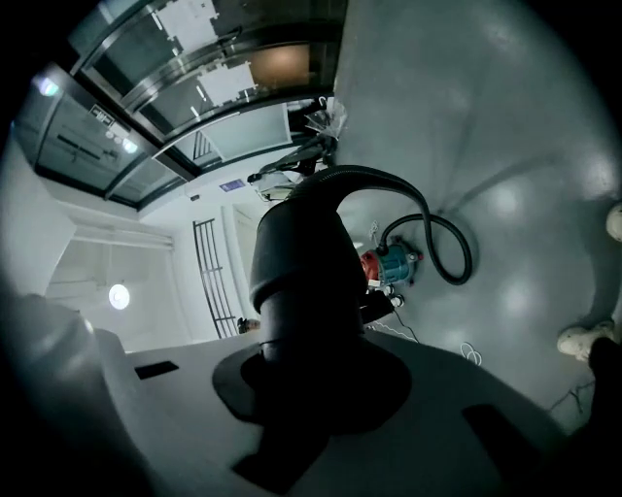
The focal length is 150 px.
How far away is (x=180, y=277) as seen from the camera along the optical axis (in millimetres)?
3372

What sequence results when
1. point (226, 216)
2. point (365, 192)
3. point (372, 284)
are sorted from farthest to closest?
point (226, 216) > point (365, 192) > point (372, 284)

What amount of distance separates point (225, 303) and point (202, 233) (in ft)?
6.599

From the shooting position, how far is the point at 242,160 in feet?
7.630

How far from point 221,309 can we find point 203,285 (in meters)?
0.793

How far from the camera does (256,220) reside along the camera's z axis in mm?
5057

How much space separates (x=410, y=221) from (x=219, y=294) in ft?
13.973

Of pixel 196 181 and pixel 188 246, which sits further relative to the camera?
pixel 188 246

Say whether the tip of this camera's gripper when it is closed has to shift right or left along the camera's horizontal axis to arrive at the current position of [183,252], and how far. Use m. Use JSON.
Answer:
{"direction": "left", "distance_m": 3.816}

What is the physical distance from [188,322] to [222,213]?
3.414 m

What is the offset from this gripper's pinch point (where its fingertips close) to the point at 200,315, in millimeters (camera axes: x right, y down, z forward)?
(-3209, 1793, 3205)

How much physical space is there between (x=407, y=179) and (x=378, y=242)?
88.5 cm

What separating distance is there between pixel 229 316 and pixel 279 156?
3.922 m

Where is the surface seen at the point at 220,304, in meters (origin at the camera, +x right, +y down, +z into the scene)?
(-2.503, 1.424, 3.354)

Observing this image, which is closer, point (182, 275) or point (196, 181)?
point (196, 181)

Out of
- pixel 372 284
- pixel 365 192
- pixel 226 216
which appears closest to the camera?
pixel 372 284

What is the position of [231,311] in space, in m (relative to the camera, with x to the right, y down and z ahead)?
(-2.159, 1.576, 3.354)

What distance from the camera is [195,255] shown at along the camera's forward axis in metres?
3.410

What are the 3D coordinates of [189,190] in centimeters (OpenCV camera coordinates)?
(-248.6, -118.1, 225.2)

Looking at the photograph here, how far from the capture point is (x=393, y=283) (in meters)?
1.514

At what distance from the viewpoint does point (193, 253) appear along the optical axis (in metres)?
3.413

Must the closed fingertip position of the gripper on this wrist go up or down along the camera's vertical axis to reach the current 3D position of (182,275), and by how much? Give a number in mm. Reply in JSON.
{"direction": "down", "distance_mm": 667}

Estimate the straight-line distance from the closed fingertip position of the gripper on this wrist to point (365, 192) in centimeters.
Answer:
186.6

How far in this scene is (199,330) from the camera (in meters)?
3.295

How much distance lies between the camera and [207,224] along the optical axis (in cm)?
348.3

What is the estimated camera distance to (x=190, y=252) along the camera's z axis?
3.415 metres

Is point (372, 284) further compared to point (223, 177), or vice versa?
point (223, 177)
